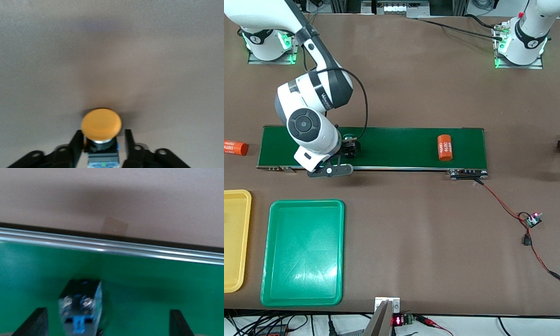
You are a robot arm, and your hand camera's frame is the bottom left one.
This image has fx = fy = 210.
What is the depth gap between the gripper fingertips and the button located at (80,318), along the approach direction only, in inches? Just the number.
0.5

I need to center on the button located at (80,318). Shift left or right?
left

